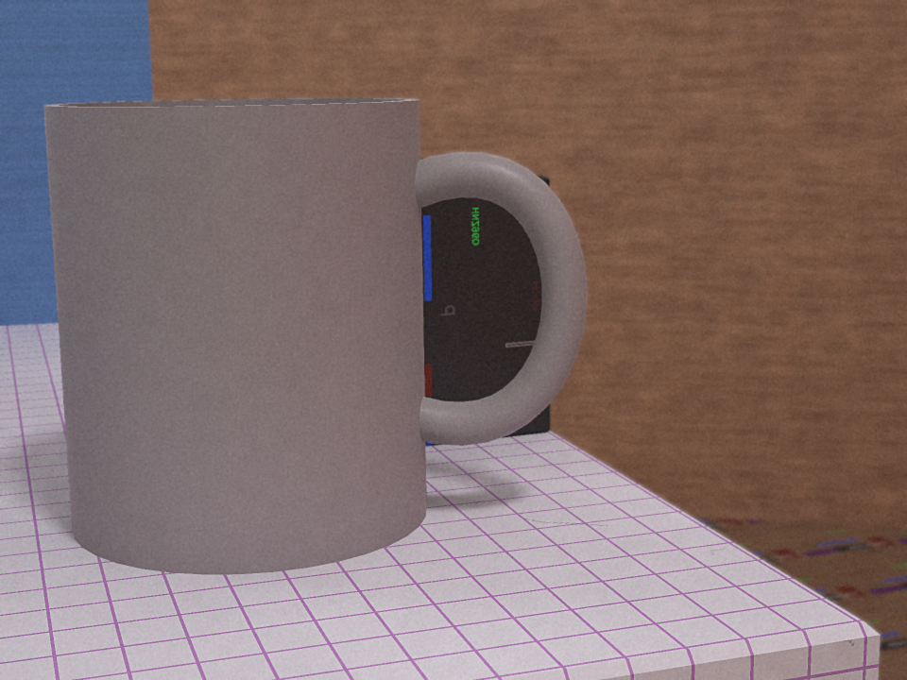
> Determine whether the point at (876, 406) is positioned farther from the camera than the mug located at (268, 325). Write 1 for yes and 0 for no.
1
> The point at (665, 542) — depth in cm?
30.4 centimeters
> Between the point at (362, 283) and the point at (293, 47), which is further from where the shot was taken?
the point at (293, 47)
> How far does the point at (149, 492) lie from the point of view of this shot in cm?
28.8 centimeters
